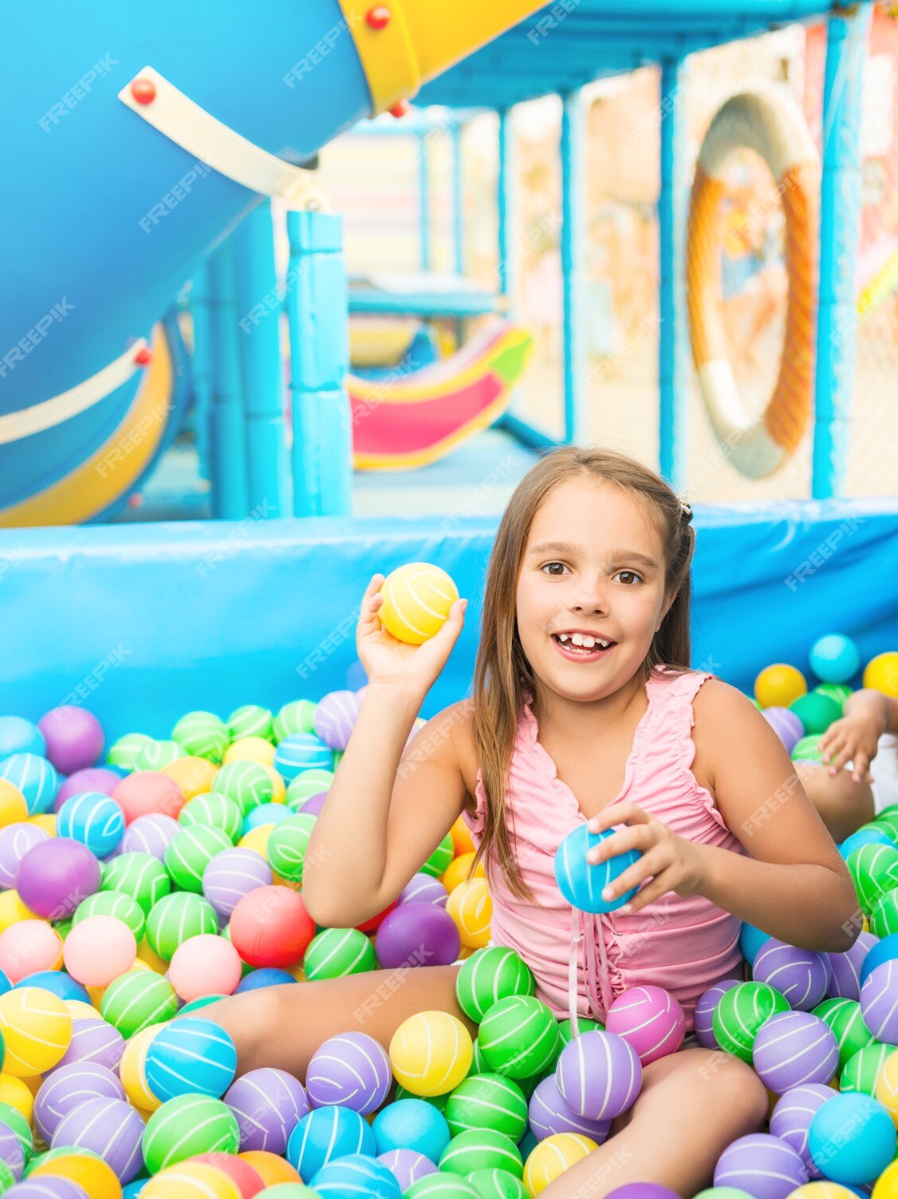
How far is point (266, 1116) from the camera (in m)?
1.328
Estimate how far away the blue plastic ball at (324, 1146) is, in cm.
128.5
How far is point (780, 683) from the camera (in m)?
2.447
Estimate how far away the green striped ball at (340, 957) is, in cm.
163.1
